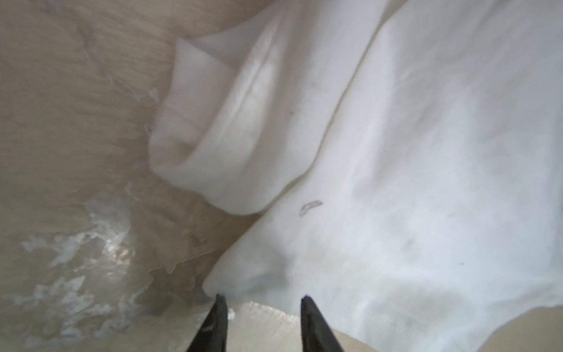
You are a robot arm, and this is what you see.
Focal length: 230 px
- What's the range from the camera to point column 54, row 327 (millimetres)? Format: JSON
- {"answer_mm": 79}
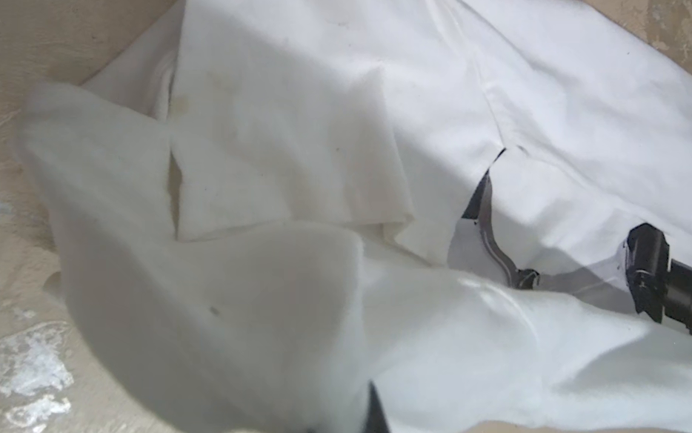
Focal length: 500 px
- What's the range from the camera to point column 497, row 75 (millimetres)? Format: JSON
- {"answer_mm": 268}
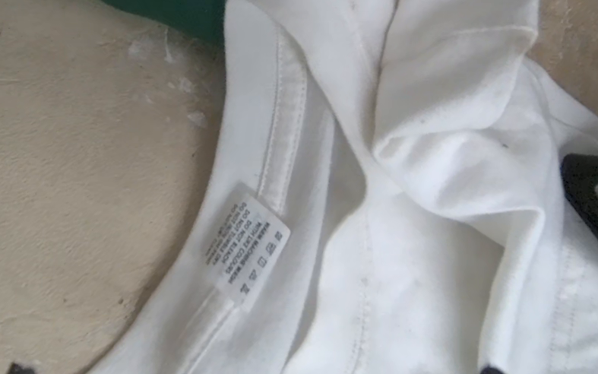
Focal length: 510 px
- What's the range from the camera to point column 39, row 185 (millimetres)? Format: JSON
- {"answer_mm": 173}
